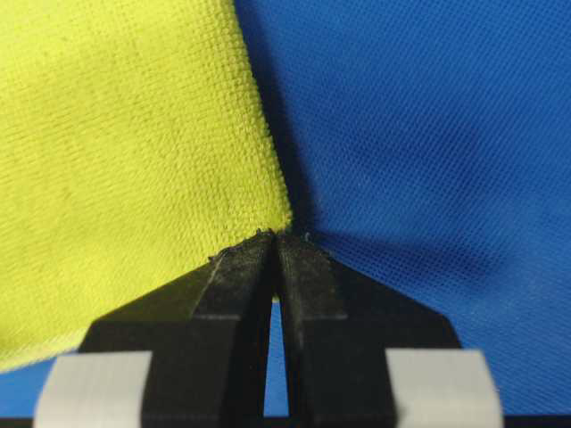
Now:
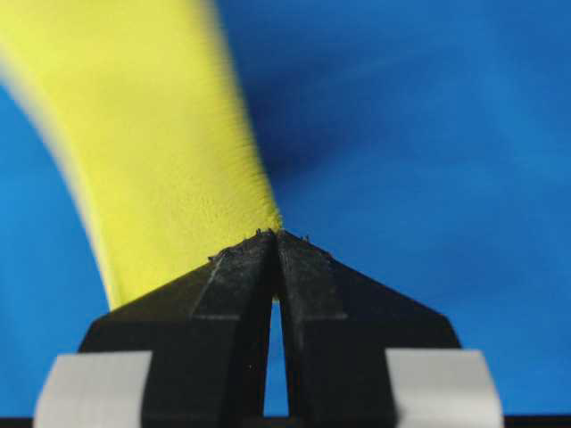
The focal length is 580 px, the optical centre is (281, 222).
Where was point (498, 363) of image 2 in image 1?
out of view
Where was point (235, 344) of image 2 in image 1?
on the gripper
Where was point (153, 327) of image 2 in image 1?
on the gripper
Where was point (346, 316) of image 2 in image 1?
on the gripper
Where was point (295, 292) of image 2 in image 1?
on the gripper
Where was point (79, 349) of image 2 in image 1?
on the gripper
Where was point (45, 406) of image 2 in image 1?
on the gripper
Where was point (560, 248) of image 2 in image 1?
out of view
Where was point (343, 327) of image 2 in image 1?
on the gripper
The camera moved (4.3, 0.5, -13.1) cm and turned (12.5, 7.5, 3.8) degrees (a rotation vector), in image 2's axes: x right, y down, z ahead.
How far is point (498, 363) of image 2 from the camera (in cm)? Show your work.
In image 1: out of view, so can't triangulate
Estimated depth ≈ 30.5 cm
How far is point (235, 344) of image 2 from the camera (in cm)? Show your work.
In image 1: it moves with the camera, so can't triangulate
Estimated depth ≈ 8.6 cm
